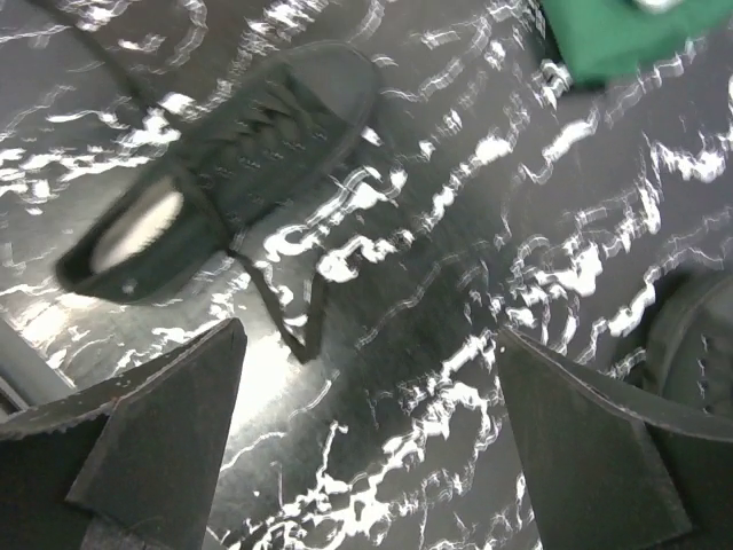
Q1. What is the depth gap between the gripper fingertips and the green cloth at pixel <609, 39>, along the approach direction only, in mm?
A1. 285 mm.

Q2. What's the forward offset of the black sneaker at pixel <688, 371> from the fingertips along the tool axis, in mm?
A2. 84 mm.

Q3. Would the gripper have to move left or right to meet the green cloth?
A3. Right.

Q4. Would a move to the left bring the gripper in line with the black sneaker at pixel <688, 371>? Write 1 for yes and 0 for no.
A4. 0

